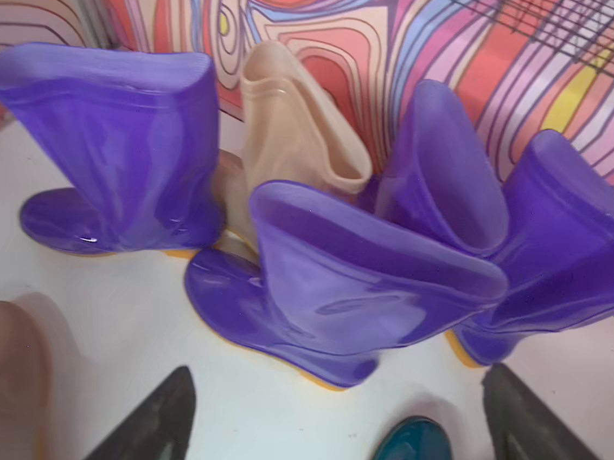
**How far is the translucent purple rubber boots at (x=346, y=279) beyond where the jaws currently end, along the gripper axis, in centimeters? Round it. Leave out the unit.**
12

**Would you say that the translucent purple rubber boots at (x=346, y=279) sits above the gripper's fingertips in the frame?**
yes

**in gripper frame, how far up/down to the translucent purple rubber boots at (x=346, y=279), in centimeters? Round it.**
down: 7

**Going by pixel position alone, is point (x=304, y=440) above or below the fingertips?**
below

